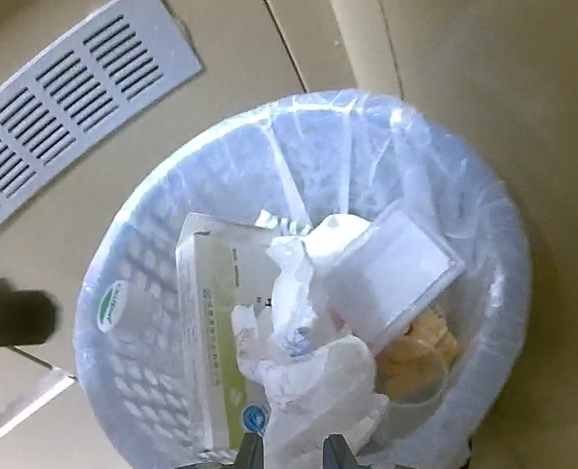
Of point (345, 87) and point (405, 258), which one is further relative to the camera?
point (345, 87)

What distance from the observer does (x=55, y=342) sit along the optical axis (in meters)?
0.42

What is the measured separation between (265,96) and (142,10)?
4.80 inches

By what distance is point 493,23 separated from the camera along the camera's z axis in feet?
0.59

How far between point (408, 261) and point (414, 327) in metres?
0.04

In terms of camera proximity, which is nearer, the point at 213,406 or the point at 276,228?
the point at 213,406

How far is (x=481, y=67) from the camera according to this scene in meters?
0.21

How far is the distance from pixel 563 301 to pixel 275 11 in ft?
0.87

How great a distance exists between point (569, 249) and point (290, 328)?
5.79 inches

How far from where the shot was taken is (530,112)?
192 millimetres

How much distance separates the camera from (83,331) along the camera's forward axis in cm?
25.7

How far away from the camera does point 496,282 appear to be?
0.21 meters

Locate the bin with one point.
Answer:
(504, 297)

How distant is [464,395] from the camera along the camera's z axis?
0.18 metres

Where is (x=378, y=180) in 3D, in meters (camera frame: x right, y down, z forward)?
(0.057, -0.036, 0.307)

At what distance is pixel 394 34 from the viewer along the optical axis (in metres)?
0.28

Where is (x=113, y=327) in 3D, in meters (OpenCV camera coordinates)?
(-0.098, 0.049, 0.252)

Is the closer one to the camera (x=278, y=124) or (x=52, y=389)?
(x=278, y=124)
